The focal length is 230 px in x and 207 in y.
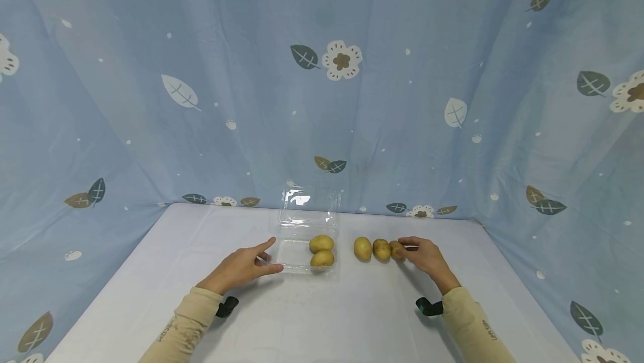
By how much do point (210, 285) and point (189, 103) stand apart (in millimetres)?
417

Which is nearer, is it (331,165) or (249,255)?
(249,255)

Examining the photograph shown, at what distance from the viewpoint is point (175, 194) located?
26.82 inches

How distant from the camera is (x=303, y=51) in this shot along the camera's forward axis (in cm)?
46.9

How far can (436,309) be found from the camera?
48.4 centimetres

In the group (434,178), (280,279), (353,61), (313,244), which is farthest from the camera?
(434,178)

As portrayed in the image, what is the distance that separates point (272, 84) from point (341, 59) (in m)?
0.16

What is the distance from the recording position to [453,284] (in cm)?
46.5

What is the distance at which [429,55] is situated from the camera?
1.559 ft

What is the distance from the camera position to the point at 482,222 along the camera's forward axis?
76.5 cm

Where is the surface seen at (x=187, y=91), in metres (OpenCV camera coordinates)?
(-0.291, -0.212, 0.496)

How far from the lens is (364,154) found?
24.32 inches

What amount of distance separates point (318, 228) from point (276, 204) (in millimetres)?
153

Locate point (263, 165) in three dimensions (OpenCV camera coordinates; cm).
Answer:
(-16.6, -4.7, 63.2)

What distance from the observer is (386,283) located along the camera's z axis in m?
0.57

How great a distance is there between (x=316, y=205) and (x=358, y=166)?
0.19 metres

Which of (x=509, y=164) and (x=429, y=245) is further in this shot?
(x=509, y=164)

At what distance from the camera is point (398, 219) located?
0.77 meters

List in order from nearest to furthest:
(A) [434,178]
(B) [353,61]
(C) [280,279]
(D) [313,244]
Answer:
(B) [353,61] < (C) [280,279] < (D) [313,244] < (A) [434,178]

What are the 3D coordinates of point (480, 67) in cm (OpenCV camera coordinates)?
(33.3, -27.1, 49.8)

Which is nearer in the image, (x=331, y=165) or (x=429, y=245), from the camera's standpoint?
(x=429, y=245)

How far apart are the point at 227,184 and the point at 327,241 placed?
335 millimetres

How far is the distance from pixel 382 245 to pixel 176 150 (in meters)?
0.60
